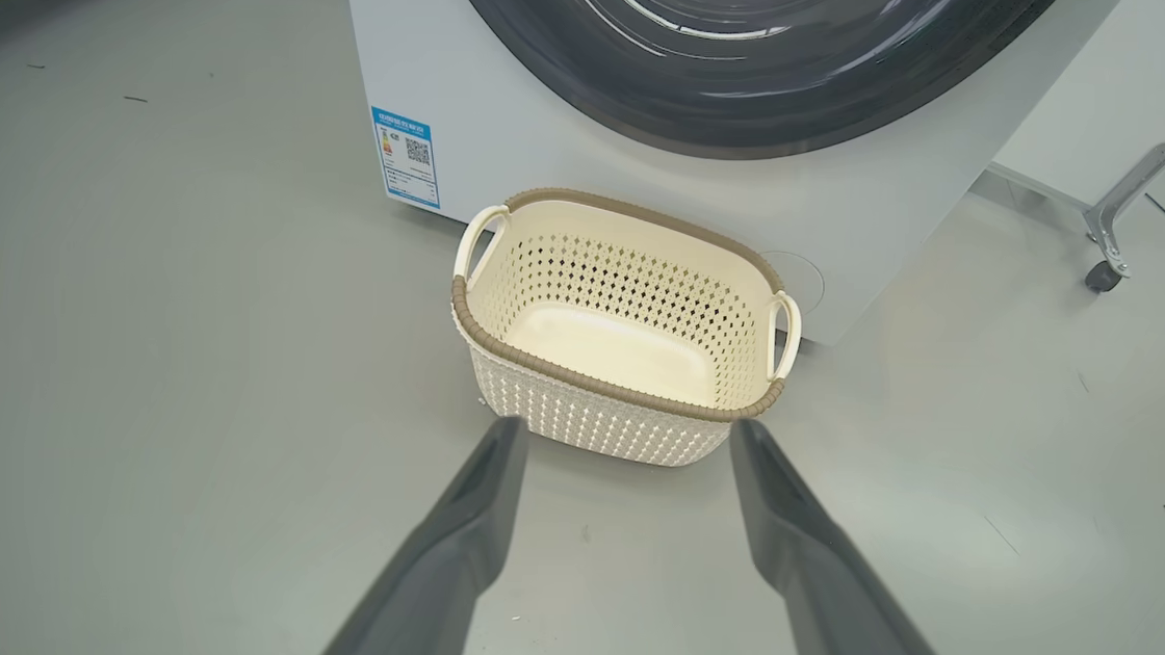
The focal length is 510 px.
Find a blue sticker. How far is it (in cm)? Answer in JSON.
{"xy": [403, 156], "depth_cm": 55.8}
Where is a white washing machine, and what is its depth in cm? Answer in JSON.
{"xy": [886, 202], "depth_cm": 47.9}
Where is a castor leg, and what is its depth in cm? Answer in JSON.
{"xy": [1106, 265], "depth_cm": 95.6}
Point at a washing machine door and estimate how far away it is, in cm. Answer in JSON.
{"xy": [761, 121], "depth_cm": 40.0}
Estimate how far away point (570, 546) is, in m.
0.464
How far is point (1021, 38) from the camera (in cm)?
35.3
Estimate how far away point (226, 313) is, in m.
0.507
